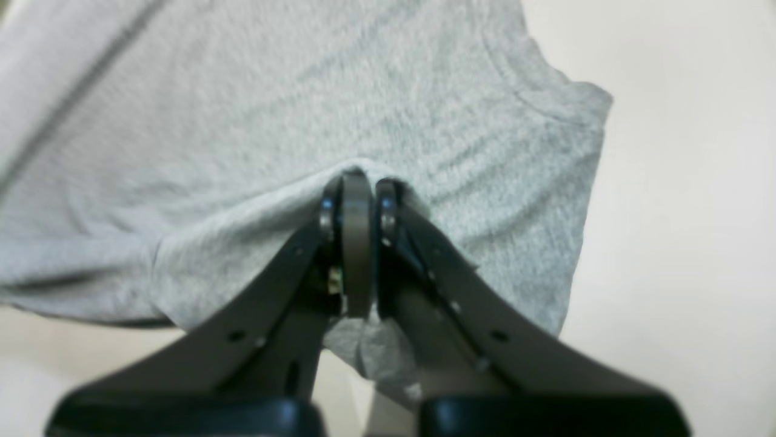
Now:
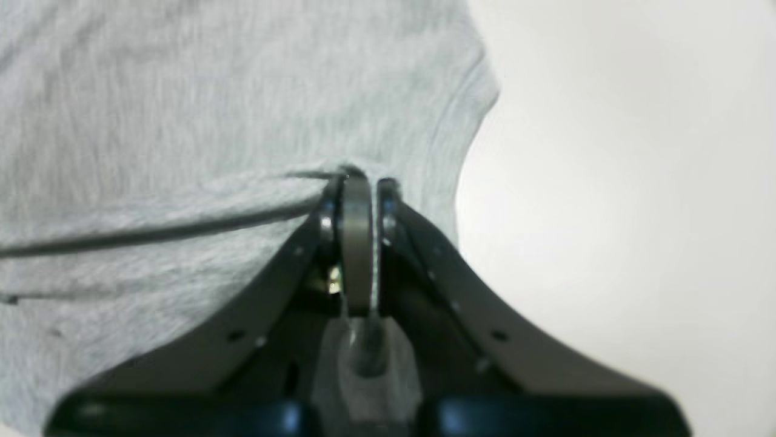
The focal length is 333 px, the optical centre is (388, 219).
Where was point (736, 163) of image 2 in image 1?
out of view
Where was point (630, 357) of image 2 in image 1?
[697, 60]
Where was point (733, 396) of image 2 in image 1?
out of view
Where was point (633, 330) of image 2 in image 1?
[697, 39]
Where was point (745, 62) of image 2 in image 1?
out of view
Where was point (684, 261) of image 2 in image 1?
out of view
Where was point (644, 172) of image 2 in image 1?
out of view
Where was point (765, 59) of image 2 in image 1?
out of view
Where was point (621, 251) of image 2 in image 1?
out of view
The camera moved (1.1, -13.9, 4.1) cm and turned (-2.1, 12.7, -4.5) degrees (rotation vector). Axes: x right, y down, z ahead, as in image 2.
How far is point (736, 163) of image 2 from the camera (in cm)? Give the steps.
In image 1: out of view, so can't triangulate
Depth ≈ 16.6 cm
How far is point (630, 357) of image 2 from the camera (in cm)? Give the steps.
In image 1: (697, 60)
Lens distortion: small
With the camera's turn undone = (697, 60) rotated by (2.1, -12.7, 4.5) degrees = (594, 90)
Shift in y = 90 − 357 = -267 px
Pixels from centre = 90 − 219 = -129 px
Depth = (focal length × move down − pixels from centre × move ahead) ÷ shift = (333 × (-13.9) − (-129) × 4.1) ÷ (-267) = (-4628.7 − (-528.9)) ÷ (-267) = -4099.8 ÷ (-267) = 15.4 cm
